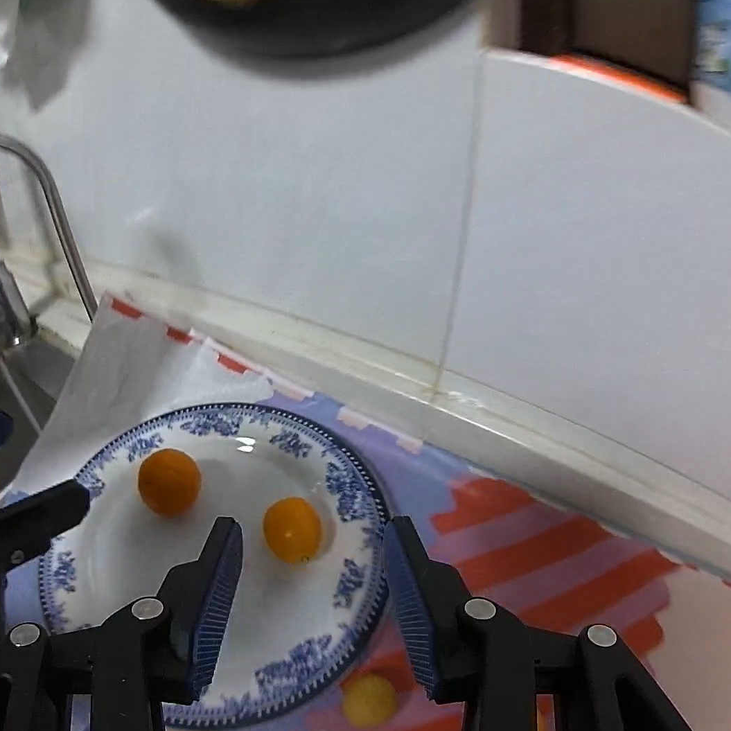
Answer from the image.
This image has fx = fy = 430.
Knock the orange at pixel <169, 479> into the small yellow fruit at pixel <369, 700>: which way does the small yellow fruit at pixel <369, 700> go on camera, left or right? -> Right
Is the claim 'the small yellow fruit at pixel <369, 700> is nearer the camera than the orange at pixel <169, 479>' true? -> Yes
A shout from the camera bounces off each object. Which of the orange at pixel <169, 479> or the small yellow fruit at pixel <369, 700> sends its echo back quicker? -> The small yellow fruit
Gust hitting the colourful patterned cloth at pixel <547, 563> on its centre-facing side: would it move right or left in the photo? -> Right
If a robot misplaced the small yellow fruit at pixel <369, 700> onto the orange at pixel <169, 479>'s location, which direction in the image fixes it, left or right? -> Right
